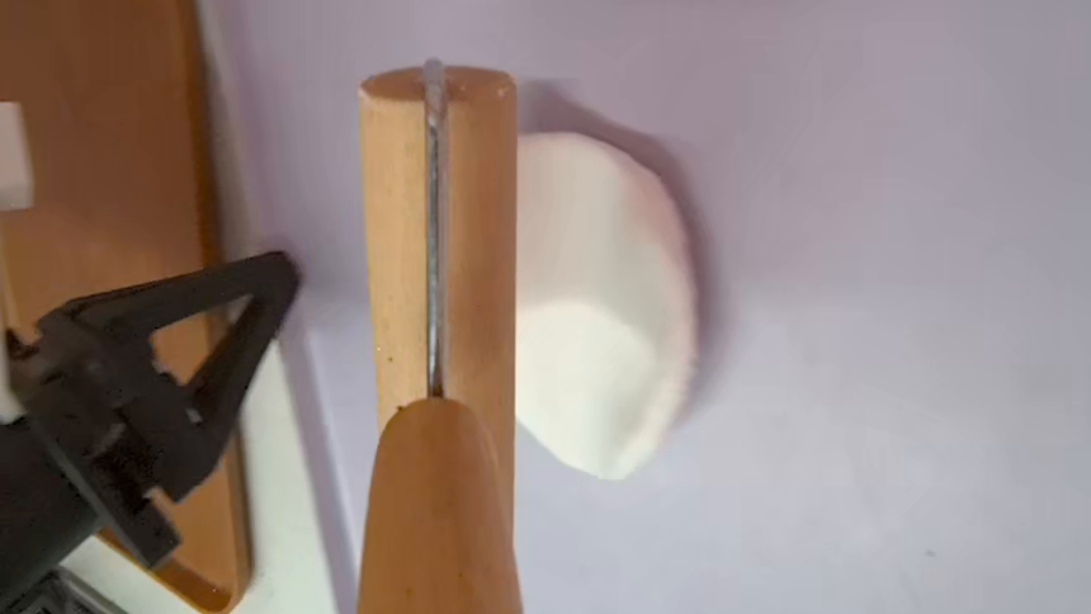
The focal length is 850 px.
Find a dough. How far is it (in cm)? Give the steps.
Position in the image: (603, 254)
Opposite edges: (606, 145), (606, 477)
Size in pixels = 477 - 145 = 332 px
Physical size ≈ 9.8 cm
Depth = focal length * physical size / size in pixels = 850 * 9.8 / 332 = 25.1 cm
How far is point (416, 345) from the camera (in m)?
0.155
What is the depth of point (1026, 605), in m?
0.203
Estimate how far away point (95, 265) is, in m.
0.438
